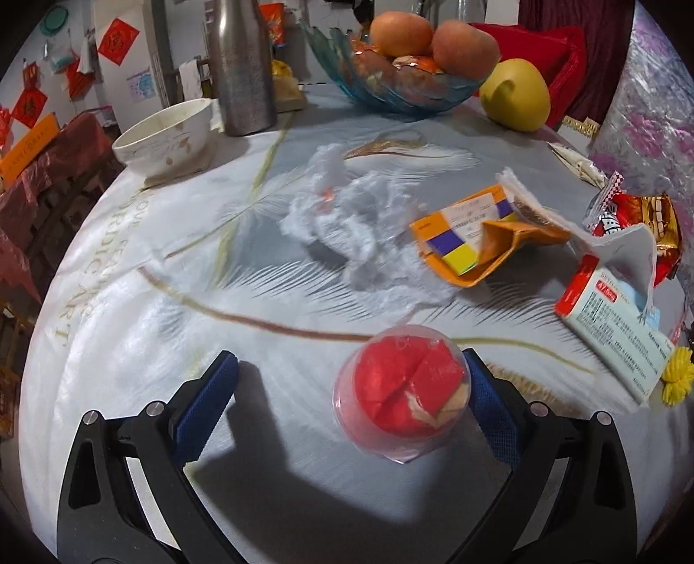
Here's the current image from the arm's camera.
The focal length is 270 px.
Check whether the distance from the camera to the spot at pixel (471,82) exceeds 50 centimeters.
No

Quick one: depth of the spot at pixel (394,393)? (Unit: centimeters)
7.9 centimeters

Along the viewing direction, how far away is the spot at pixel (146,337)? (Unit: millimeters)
116 millimeters

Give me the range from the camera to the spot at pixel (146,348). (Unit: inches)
4.4 inches

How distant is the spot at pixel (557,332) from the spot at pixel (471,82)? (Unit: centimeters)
29.8 centimeters

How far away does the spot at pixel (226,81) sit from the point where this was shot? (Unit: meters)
0.216 meters

